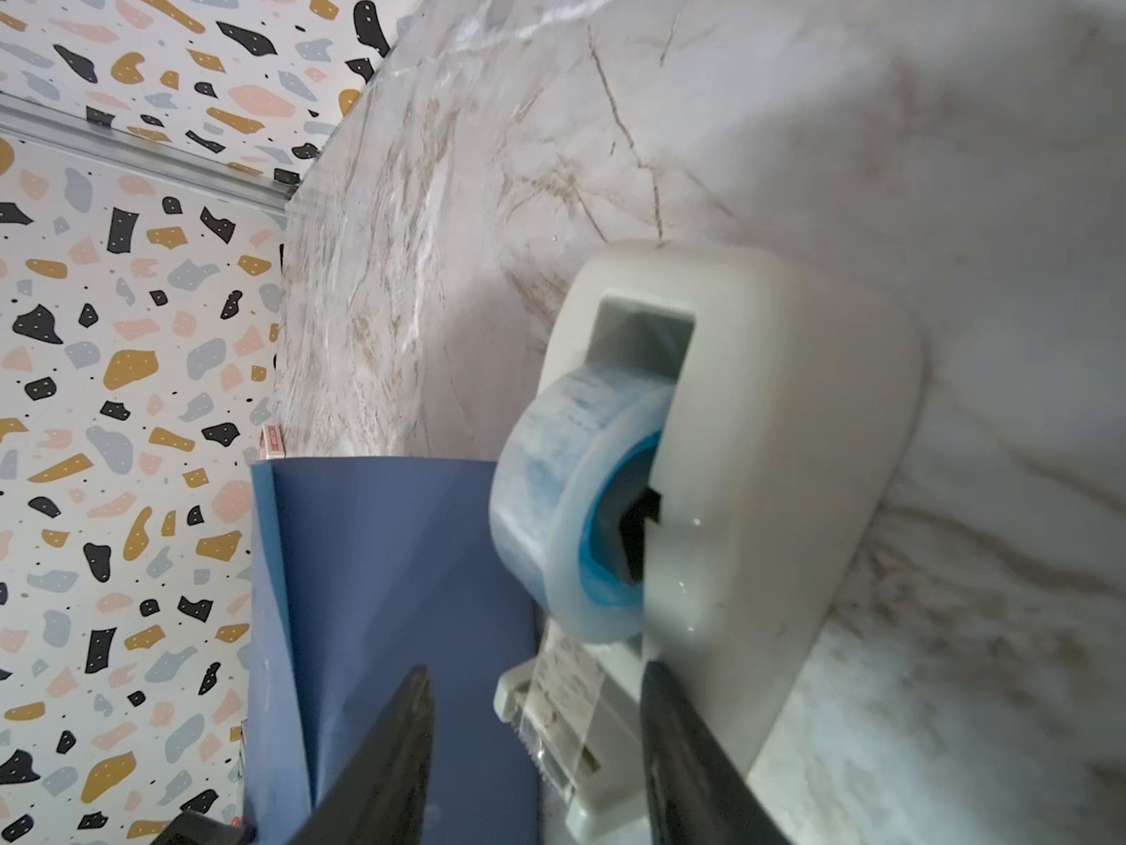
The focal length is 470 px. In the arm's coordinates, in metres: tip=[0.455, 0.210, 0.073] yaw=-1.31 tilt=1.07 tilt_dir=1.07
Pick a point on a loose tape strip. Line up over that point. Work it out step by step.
Loose tape strip: at (567, 696)
Spot straight below the gripper: (603, 667)
Gap right in the picture: about -0.008 m
Gap up in the picture: about -0.007 m
Picture right, in the arm's axes = (cos(yaw), sin(yaw)) = (cos(-1.31), sin(-1.31)) = (0.258, -0.966)
Picture up, in the arm's axes = (-sin(yaw), cos(yaw)) = (0.966, 0.258)
Move = gap right * picture right + gap up * picture up = -0.008 * (0.258, -0.966) + (-0.007) * (0.966, 0.258) = (-0.009, 0.006) m
Goal = tip + move = (0.455, 0.210) + (-0.009, 0.006) = (0.446, 0.216) m
Length of the move = sqrt((-0.009)^2 + 0.006^2) = 0.011 m
Lined up before moving (within 0.02 m)? 0.011 < 0.02, so yes
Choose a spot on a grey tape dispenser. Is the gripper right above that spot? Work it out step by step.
Grey tape dispenser: at (749, 439)
Spot straight below the gripper: (603, 667)
Gap right in the picture: about 0.047 m
Gap up in the picture: about 0.042 m
Picture right, in the arm's axes = (cos(yaw), sin(yaw)) = (cos(-1.31), sin(-1.31)) = (0.258, -0.966)
Picture up, in the arm's axes = (-sin(yaw), cos(yaw)) = (0.966, 0.258)
Move = gap right * picture right + gap up * picture up = 0.047 * (0.258, -0.966) + 0.042 * (0.966, 0.258) = (0.053, -0.035) m
Goal = tip + move = (0.455, 0.210) + (0.053, -0.035) = (0.508, 0.175) m
Length of the move = sqrt(0.053^2 + (-0.035)^2) = 0.064 m
Lined up (within 0.02 m)? 0.064 >= 0.02, so no
